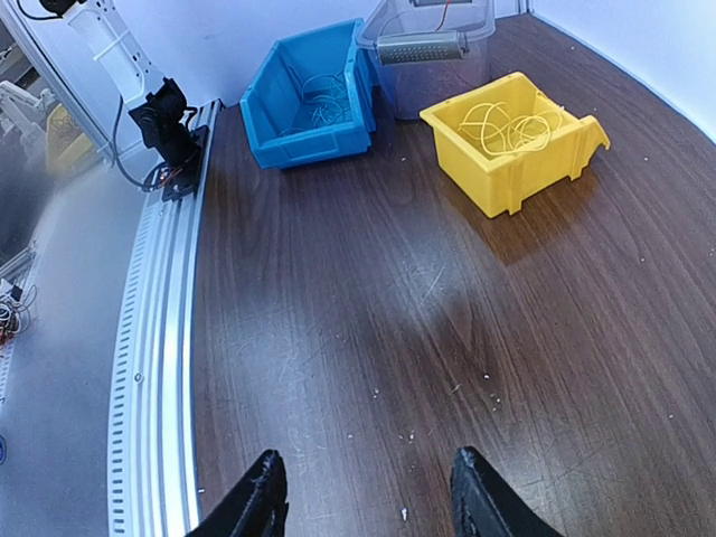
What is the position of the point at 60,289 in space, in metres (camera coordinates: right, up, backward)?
(-0.534, -0.041, -0.522)

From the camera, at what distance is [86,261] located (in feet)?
1.768

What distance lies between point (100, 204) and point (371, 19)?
622 mm

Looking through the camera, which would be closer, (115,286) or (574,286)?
(574,286)

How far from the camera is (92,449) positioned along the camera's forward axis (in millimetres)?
329

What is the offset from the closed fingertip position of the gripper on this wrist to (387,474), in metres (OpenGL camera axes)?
(0.017, -0.105, -0.168)

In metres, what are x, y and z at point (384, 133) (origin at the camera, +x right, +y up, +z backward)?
(0.028, 0.179, -0.494)

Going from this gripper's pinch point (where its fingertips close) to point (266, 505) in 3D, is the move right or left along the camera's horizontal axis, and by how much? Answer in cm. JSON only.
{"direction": "left", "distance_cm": 2.4}

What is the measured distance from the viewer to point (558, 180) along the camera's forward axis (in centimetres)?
37.2

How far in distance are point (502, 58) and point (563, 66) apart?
4.09 inches

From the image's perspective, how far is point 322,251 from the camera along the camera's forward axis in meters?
0.403

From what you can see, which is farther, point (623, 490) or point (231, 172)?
point (231, 172)

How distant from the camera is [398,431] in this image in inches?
10.93

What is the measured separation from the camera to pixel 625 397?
0.237 metres

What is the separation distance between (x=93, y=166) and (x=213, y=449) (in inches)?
33.58

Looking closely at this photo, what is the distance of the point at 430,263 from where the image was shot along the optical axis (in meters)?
0.358

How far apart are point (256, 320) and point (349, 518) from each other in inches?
8.35

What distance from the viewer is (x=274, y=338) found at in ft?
1.169

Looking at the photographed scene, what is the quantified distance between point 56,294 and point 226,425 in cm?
47.2

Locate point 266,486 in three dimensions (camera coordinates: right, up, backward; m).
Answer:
(-0.022, -0.050, -0.075)

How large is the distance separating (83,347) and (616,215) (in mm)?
680

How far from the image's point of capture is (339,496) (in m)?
0.258

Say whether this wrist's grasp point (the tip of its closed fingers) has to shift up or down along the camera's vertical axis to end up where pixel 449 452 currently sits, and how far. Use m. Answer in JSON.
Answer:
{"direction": "down", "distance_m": 0.086}

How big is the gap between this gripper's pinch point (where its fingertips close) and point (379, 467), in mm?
200

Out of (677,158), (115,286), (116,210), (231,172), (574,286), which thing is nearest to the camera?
(574,286)

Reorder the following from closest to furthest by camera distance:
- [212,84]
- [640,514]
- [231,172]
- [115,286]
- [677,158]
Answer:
[640,514] < [677,158] < [115,286] < [231,172] < [212,84]

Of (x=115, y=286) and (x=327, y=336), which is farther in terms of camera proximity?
(x=115, y=286)
